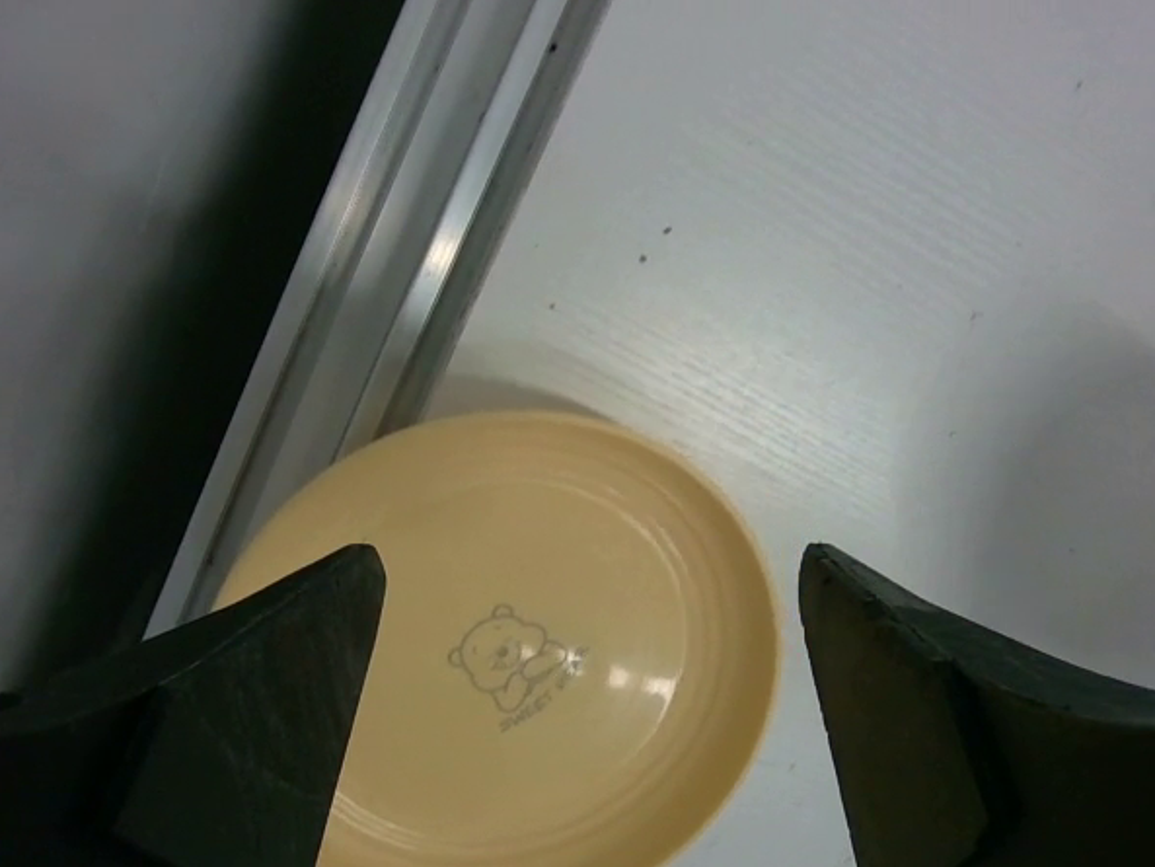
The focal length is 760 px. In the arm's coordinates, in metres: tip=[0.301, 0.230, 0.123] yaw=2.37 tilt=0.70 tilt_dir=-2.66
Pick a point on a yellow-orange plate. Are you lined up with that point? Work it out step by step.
Yellow-orange plate: pixel (522, 671)
Going straight down, the gripper lands at: (516, 456)
Offset right in the image ~ 0.001 m
Offset up in the image ~ -0.084 m
Image right, in the arm's axes = (cos(yaw), sin(yaw)) = (cos(2.37), sin(2.37)) = (-0.717, 0.697)
Image up, in the arm's axes = (-sin(yaw), cos(yaw)) = (-0.697, -0.717)
Move = offset right * image right + offset up * image up = 0.001 * (-0.717, 0.697) + (-0.084) * (-0.697, -0.717) = (0.058, 0.061) m
New position = tip + move = (0.301, 0.230) + (0.058, 0.061) = (0.359, 0.291) m
Distance to move = sqrt(0.058**2 + 0.061**2) = 0.084 m
Lined up (within 0.02 m)? 0.084 >= 0.02, so no
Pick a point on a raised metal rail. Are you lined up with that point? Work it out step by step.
Raised metal rail: pixel (406, 254)
Going straight down, the gripper lands at: (516, 456)
Offset right in the image ~ -0.031 m
Offset up in the image ~ 0.065 m
Image right, in the arm's axes = (cos(yaw), sin(yaw)) = (cos(2.37), sin(2.37)) = (-0.717, 0.697)
Image up, in the arm's axes = (-sin(yaw), cos(yaw)) = (-0.697, -0.717)
Move = offset right * image right + offset up * image up = -0.031 * (-0.717, 0.697) + 0.065 * (-0.697, -0.717) = (-0.023, -0.068) m
New position = tip + move = (0.301, 0.230) + (-0.023, -0.068) = (0.278, 0.162) m
Distance to move = sqrt((-0.023)**2 + (-0.068)**2) = 0.072 m
Lined up (within 0.02 m)? 0.072 >= 0.02, so no
